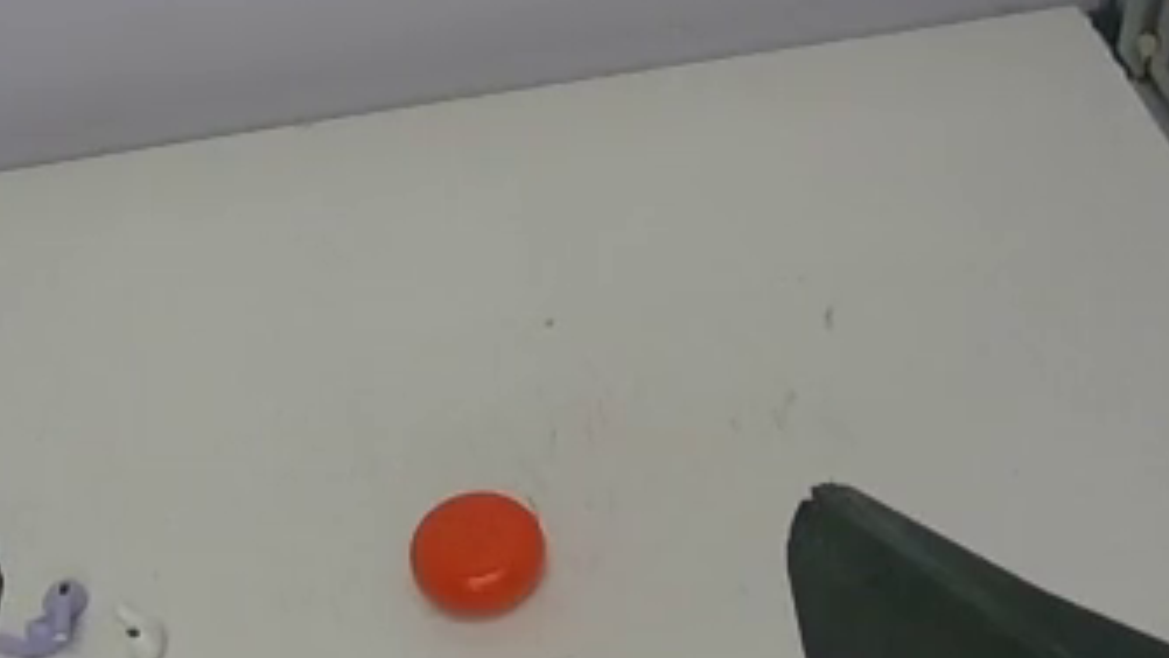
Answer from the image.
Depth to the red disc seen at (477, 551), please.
Roughly 19 inches

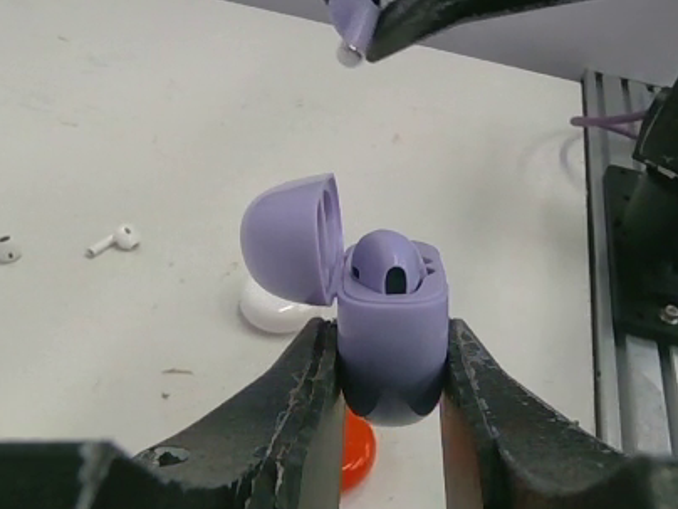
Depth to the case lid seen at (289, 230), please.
Roughly 5 inches

